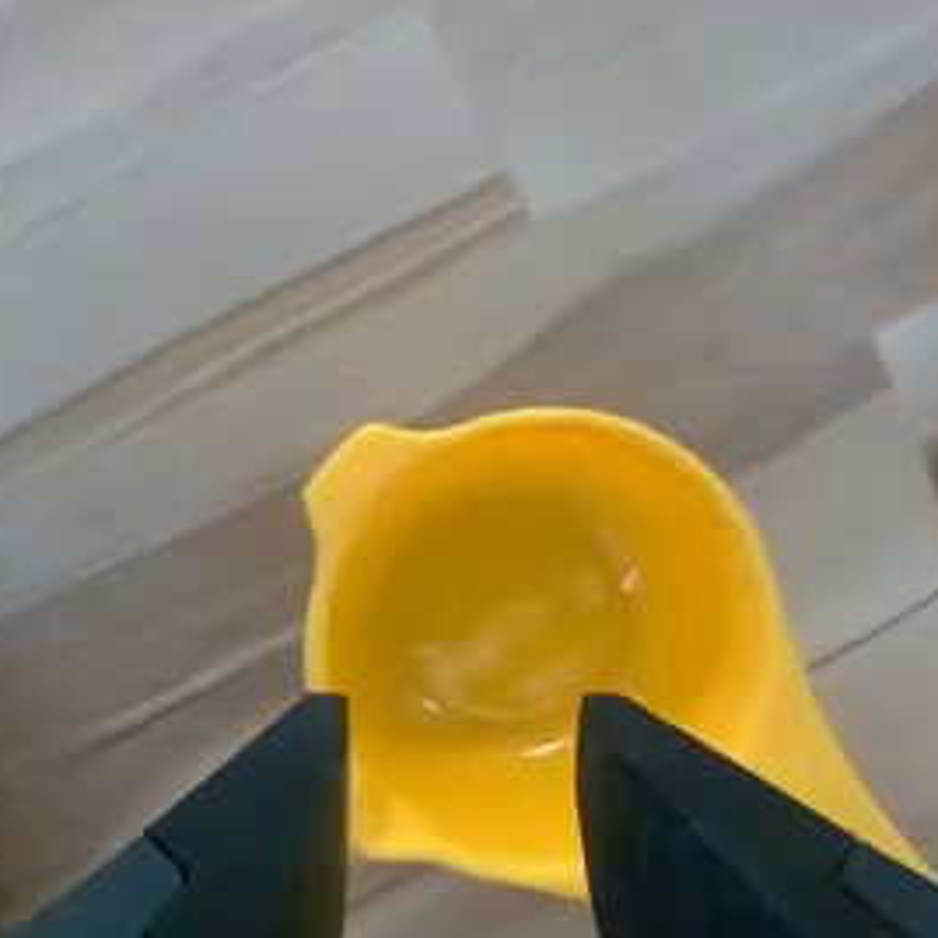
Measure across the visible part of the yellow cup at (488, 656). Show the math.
Physical size ≈ 7.2 cm
Opposite edges: (306, 670), (784, 635)
Size in the image = √((784 − 306)² + (670 − 635)²) = 479 px
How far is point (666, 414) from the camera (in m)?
0.21
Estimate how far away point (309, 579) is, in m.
0.21
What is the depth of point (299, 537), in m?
0.21
